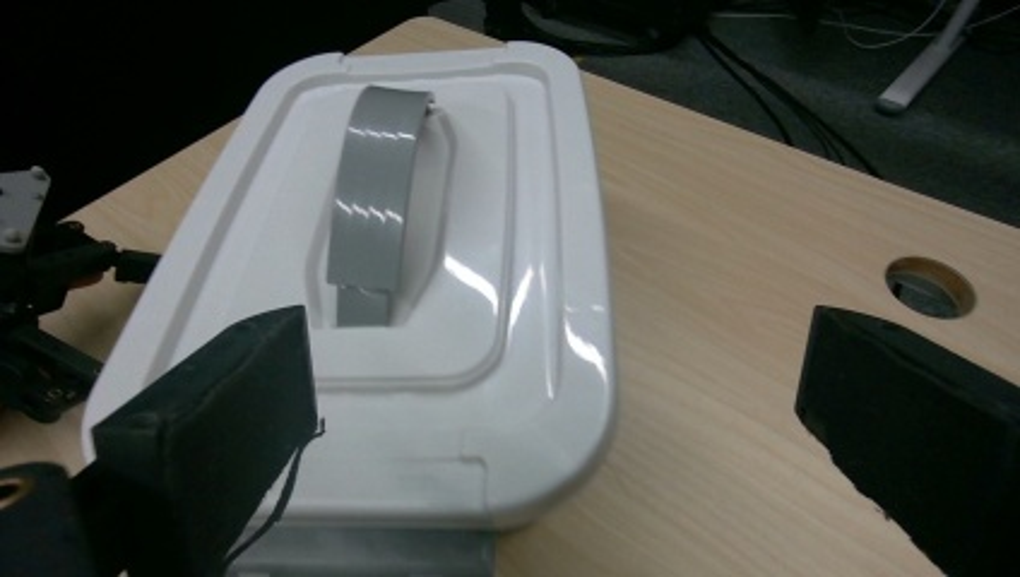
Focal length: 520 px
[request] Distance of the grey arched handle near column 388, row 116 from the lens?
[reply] 8 inches
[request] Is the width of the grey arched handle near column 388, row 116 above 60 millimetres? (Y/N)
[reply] N
